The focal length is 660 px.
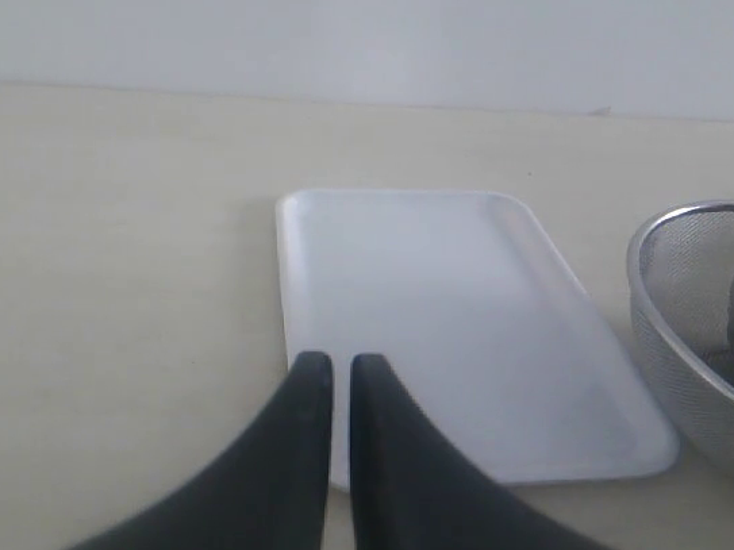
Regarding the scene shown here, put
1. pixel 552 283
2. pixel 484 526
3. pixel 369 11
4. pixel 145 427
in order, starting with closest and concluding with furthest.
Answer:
pixel 484 526, pixel 145 427, pixel 552 283, pixel 369 11

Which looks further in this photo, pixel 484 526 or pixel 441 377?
pixel 441 377

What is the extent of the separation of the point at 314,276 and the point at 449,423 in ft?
0.451

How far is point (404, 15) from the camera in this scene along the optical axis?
2.036 feet

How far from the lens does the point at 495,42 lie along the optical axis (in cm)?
65.0

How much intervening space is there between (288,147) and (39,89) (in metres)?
0.250

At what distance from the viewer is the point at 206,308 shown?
39.7cm

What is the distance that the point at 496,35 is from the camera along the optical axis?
0.645 m

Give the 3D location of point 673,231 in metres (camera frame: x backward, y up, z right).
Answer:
(-0.390, 0.025, 0.176)

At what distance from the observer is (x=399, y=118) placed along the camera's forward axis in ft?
2.158

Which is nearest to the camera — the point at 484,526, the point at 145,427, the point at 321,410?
the point at 484,526

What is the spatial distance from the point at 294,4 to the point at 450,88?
0.587ft

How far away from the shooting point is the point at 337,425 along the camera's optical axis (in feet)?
0.382

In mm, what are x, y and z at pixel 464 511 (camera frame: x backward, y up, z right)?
(-68, -24, 10)

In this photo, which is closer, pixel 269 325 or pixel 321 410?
pixel 321 410

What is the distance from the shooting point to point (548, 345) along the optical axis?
40.3cm

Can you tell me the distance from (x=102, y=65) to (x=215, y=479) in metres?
0.630

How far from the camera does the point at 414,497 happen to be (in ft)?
0.234

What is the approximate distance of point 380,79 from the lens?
65.9 centimetres

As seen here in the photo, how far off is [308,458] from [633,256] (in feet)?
1.009

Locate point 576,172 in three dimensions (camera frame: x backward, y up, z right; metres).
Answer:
(-0.597, 0.092, 0.187)

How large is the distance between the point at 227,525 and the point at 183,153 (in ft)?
1.704

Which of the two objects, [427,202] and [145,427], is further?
[427,202]
